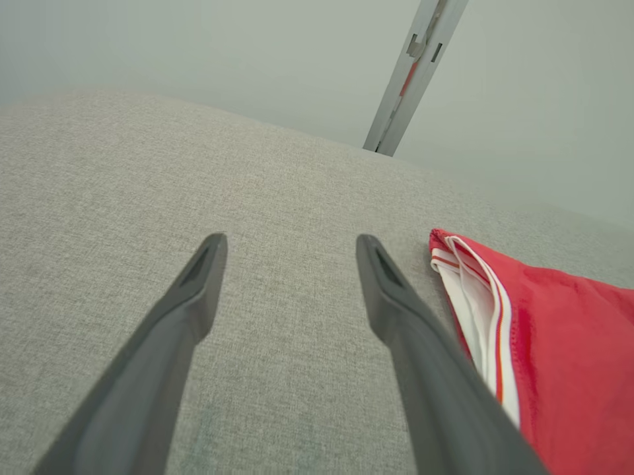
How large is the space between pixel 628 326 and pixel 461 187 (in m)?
0.225

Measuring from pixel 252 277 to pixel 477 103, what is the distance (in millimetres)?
689

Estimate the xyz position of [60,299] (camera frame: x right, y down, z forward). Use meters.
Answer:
(-0.141, 0.035, 0.162)

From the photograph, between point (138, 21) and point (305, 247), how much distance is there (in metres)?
0.640

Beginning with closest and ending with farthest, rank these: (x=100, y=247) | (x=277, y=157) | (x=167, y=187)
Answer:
1. (x=100, y=247)
2. (x=167, y=187)
3. (x=277, y=157)

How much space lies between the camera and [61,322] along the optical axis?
0.506 feet

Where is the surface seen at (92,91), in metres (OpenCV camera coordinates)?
(-0.288, -0.190, 0.375)

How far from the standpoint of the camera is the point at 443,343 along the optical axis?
7.1 cm

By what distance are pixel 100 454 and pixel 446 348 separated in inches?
2.64

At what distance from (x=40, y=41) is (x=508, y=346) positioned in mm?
921

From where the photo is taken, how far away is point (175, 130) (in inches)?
13.05

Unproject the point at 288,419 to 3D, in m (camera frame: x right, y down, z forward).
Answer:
(-0.014, 0.090, 0.160)

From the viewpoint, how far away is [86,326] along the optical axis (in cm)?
15.7

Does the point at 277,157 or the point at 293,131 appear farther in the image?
the point at 293,131

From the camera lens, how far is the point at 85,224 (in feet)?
0.664

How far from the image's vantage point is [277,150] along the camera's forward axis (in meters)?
0.356

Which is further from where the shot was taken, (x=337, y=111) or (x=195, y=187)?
(x=337, y=111)

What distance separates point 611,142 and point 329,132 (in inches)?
24.87

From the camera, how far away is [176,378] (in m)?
0.067

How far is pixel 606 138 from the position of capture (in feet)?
2.440

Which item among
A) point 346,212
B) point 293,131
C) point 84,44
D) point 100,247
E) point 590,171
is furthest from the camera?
point 590,171

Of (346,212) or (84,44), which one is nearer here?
(346,212)

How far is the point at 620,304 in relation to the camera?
10.54 inches
